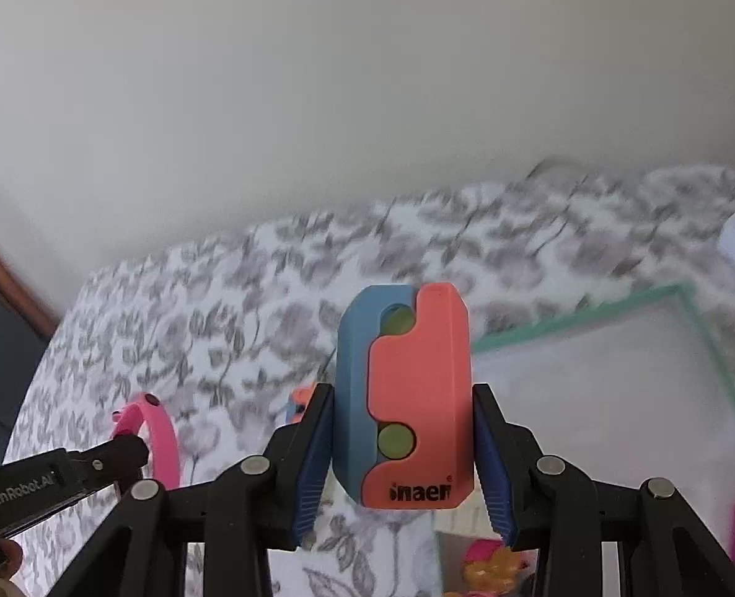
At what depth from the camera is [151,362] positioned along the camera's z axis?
46.3 centimetres

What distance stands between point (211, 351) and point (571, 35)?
21.54 inches

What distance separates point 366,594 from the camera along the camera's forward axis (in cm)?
21.4

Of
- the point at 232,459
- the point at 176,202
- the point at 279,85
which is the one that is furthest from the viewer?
the point at 176,202

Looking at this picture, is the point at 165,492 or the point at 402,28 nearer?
the point at 165,492

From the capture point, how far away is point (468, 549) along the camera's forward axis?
191 mm

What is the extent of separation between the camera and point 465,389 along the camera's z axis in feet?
0.351

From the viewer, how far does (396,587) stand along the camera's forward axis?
21.2 cm

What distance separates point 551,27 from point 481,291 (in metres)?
0.300

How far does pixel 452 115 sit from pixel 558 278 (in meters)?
0.230

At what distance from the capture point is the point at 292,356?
0.377 meters

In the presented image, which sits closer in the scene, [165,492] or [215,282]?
[165,492]

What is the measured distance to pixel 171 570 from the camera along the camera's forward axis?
5.7cm

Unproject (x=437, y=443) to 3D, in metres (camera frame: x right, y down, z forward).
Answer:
(0.019, 0.041, 0.101)

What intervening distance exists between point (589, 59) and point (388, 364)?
41.8cm

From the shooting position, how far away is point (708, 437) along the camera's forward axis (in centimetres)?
17.8

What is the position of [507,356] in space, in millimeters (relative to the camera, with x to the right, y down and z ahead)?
(112, 47, 289)

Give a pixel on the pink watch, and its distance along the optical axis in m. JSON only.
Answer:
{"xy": [160, 433], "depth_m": 0.153}
